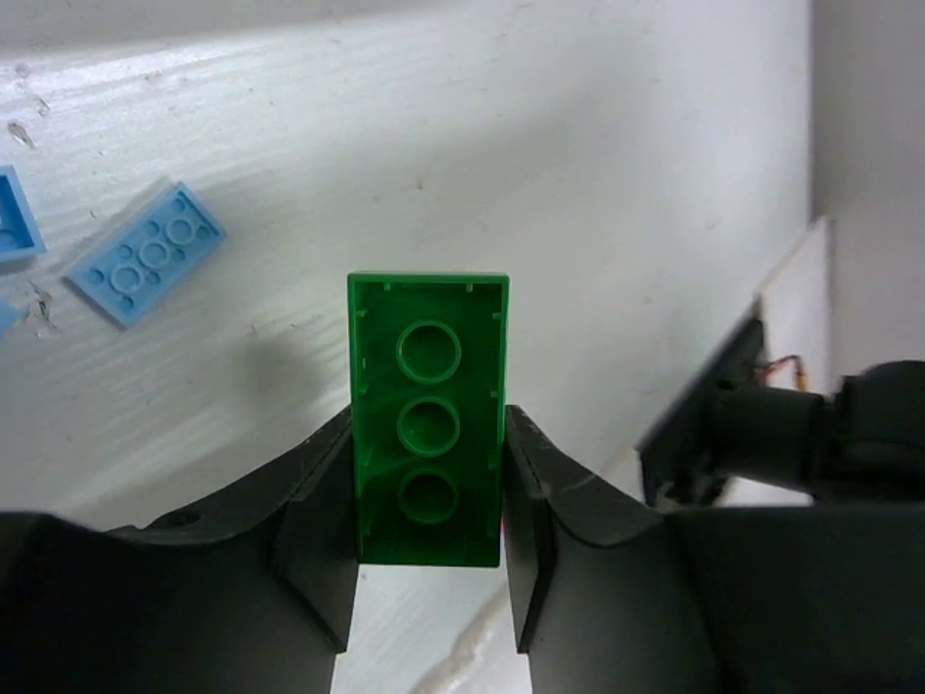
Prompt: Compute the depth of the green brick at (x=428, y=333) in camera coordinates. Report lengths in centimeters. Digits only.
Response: 11.5

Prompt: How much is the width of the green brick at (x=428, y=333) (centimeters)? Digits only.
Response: 3.1

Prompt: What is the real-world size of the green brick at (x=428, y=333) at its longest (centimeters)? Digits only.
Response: 6.2

